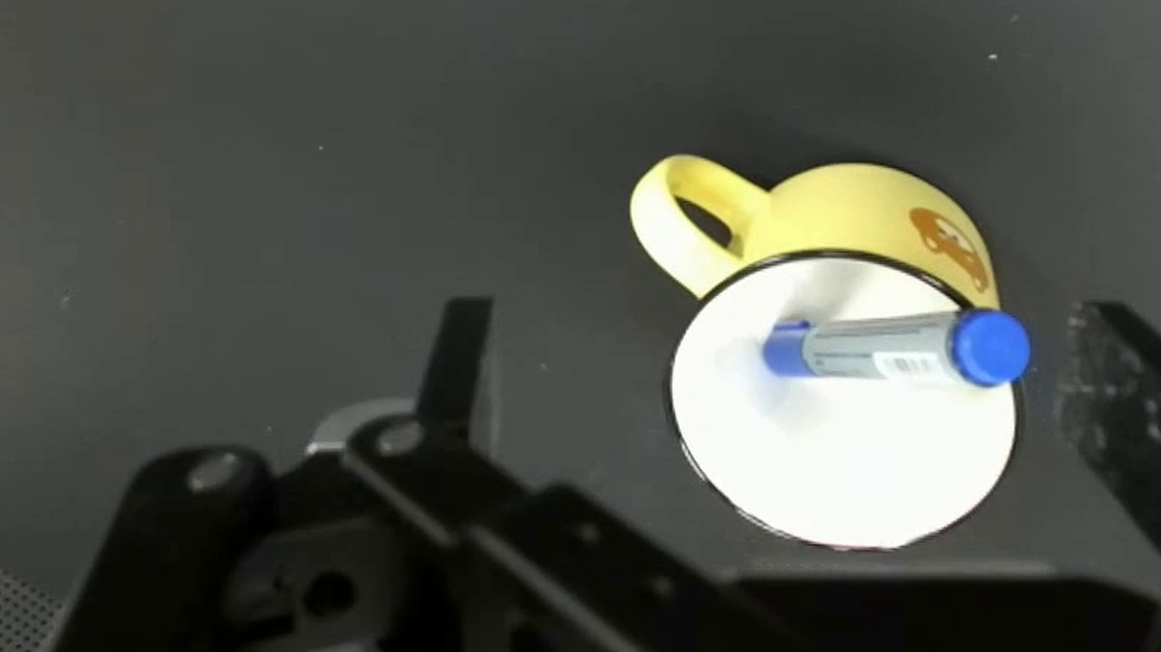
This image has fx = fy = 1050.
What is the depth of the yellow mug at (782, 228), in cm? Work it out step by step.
Actual size ~ 10.8 cm
Edges: (633, 223), (980, 236)
Apparent size = sqrt((980 - 633)**2 + (236 - 223)**2) = 347 px
Distance = focal length * actual size / apparent size = 1050 * 10.8 / 347 = 32.7 cm
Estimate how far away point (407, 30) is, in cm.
38.2
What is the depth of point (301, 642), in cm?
11.5
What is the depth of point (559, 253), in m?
0.399
